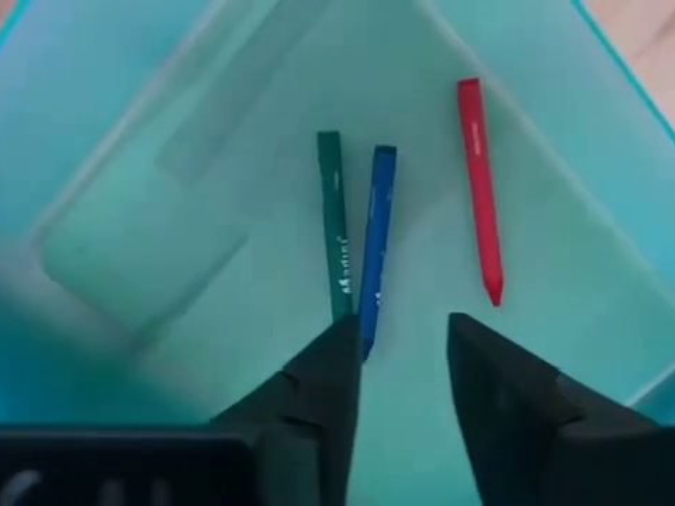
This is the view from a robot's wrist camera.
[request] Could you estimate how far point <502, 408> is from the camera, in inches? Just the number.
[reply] 2.8
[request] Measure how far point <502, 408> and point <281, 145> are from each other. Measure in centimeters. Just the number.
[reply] 12.3
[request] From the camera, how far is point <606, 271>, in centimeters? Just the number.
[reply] 18.4
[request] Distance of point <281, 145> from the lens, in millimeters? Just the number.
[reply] 167
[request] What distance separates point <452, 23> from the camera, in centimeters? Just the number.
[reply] 15.5
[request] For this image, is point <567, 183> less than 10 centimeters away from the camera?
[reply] Nope
